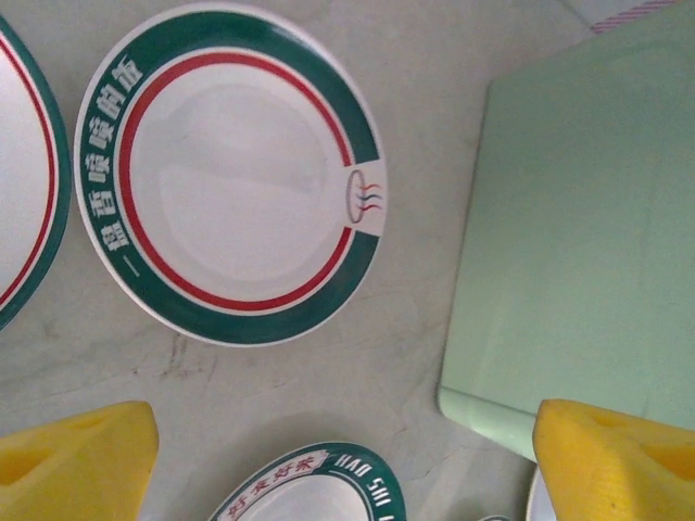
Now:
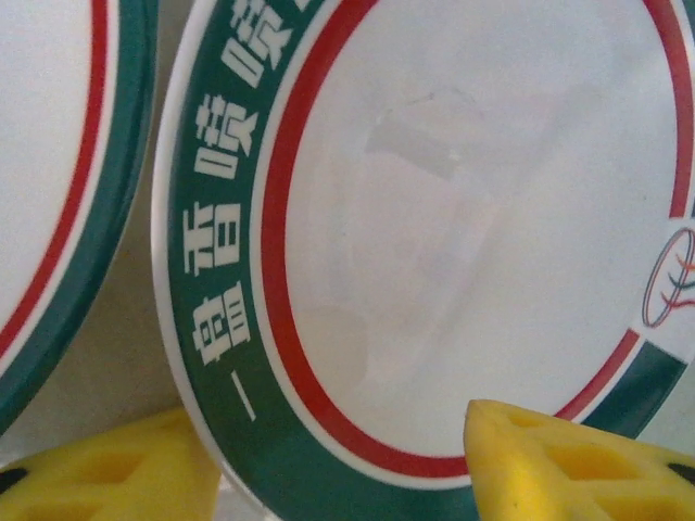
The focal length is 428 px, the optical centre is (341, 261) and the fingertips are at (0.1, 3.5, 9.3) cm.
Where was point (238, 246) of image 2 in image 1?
[114, 207]
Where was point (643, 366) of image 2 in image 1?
[357, 242]
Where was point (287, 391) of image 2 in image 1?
[149, 264]
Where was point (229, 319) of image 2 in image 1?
[117, 235]
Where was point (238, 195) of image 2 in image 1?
[109, 187]
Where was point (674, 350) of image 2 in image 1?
[372, 231]
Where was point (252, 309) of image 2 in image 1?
[126, 231]
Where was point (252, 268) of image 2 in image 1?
[122, 215]
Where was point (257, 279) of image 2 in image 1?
[125, 219]
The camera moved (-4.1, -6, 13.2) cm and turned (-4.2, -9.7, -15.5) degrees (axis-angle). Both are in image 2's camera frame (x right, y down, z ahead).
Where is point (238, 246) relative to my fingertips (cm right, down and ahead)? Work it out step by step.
In image 1: (114, 207)
Lens distortion: small
With the camera's turn undone = (114, 207) rotated by (4.2, 9.7, 15.5) degrees = (221, 133)
Disparity in y = 133 − 246 = -113 px
Pixels from centre = 133 − 261 = -128 px
Depth = (focal length × move down − pixels from centre × move ahead) / disparity = (428 × (-6) − (-128) × 13.2) / (-113) = (-2568 − (-1689.6)) / (-113) = -878.4 / (-113) = 7.8 cm
Right of the camera = (x − centre x) × depth / focal length = (238 − 341) × 7.8 / 428 = -1.9 cm
Down from the camera = (y − centre y) × depth / focal length = (246 − 261) × 7.8 / 428 = -0.3 cm
Offset = (right, down, depth) − fingertips = (-1.9, -0.3, 7.8) − (0.1, 3.5, 9.3) = (-2.0, -3.8, -1.5) cm
Between the fingers? no
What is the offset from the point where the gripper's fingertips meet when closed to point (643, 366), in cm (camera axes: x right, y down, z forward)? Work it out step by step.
In image 1: (357, 242)
Lens distortion: small
With the camera's turn undone = (357, 242) rotated by (4.2, 9.7, 15.5) degrees = (439, 225)
Disparity in x = 439 − 643 = -204 px
Pixels from centre = 439 − 341 = 98 px
Depth = (focal length × move right − pixels from centre × move ahead) / disparity = (428 × (-4.1) − 98 × 13.2) / (-204) = (-1754.8 − 1293.6) / (-204) = -3048.4 / (-204) = 14.9 cm
Right of the camera ≈ 10.7 cm
Down from the camera ≈ 3.7 cm
Offset = (right, down, depth) − fingertips = (10.7, 3.7, 14.9) − (0.1, 3.5, 9.3) = (10.6, 0.2, 5.6) cm
Between the fingers? no
